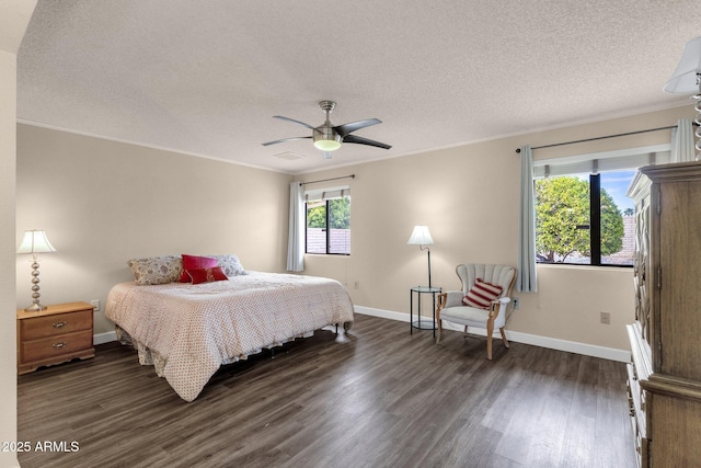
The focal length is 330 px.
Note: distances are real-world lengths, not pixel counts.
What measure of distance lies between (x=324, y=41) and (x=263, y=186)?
4.06 metres

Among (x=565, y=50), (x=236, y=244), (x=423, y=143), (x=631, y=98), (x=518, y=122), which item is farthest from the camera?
(x=236, y=244)

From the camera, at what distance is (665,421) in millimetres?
1215

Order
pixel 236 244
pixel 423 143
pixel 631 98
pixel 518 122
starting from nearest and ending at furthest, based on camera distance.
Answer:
pixel 631 98 → pixel 518 122 → pixel 423 143 → pixel 236 244

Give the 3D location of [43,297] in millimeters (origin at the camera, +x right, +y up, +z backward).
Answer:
(-3422, -708, -3629)

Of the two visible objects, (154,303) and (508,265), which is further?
(508,265)

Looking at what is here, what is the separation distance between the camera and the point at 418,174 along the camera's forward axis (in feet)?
15.8

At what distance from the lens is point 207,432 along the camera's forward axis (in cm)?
213

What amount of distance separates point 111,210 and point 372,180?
365 centimetres

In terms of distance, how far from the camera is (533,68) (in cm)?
250

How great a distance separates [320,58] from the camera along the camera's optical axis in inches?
92.3

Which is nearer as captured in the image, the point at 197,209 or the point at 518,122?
the point at 518,122

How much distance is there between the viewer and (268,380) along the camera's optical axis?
9.52 feet

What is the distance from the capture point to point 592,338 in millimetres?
3516

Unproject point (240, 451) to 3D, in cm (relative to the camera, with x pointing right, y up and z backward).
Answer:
(-66, -129, -194)

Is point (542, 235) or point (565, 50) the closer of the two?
point (565, 50)

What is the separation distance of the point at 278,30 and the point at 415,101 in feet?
4.94

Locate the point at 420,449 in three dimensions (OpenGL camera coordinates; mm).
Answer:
(419, -1301, -1964)

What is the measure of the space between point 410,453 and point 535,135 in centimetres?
365

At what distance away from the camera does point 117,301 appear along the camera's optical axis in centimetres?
376

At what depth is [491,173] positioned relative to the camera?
4164 mm

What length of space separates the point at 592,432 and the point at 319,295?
2676 mm

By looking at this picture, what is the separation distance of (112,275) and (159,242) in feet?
2.24
